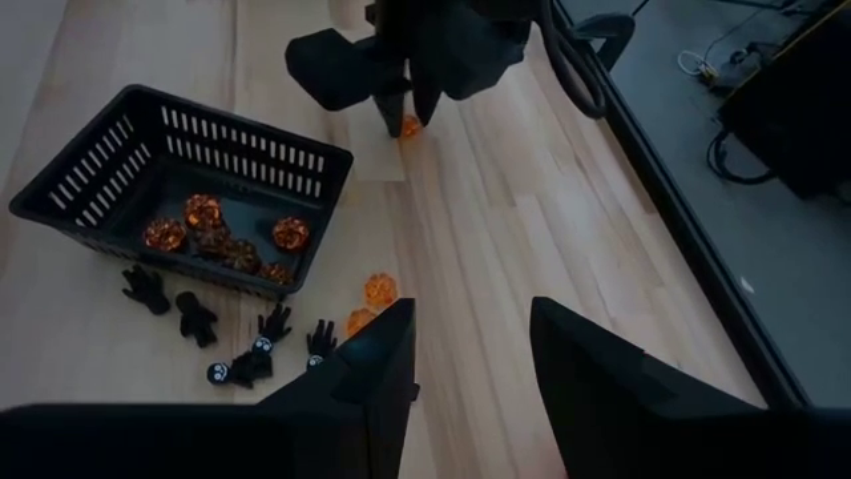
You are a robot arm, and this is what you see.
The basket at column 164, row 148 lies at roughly 30.8 centimeters from the camera.
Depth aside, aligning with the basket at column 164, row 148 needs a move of 20.3 centimeters to the left and 1.1 centimeters up.
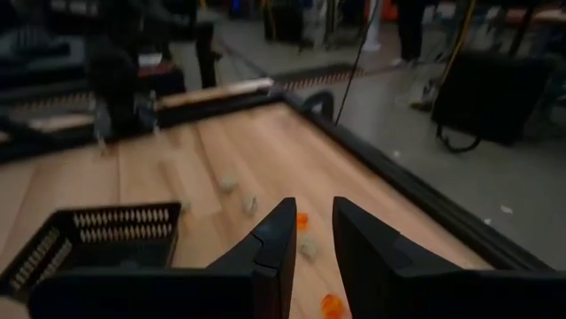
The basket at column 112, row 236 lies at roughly 36.4 centimeters from the camera.
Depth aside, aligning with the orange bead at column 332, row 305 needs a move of 3.7 centimeters to the right and 18.6 centimeters down.
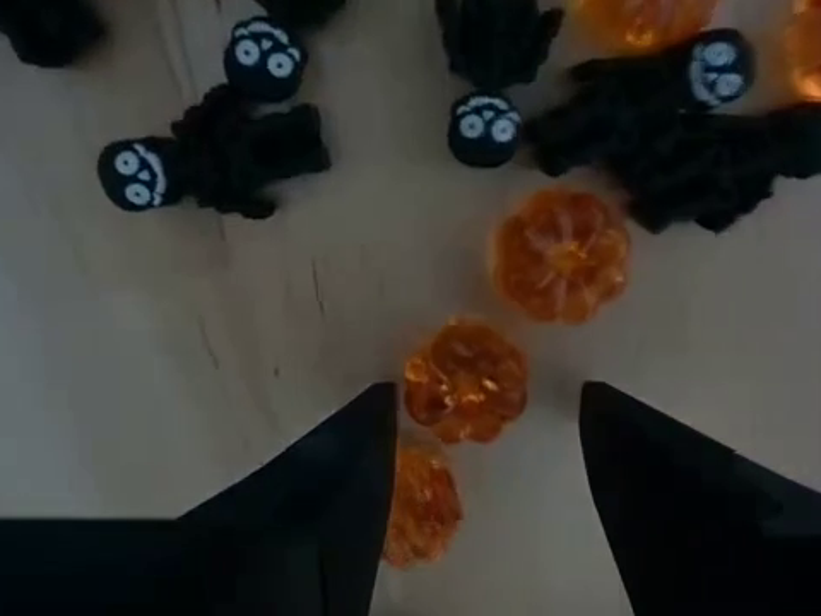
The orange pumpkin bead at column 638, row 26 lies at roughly 8.3 centimeters from the camera.
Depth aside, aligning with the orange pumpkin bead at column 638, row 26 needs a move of 2.0 centimeters to the right and 6.7 centimeters up.
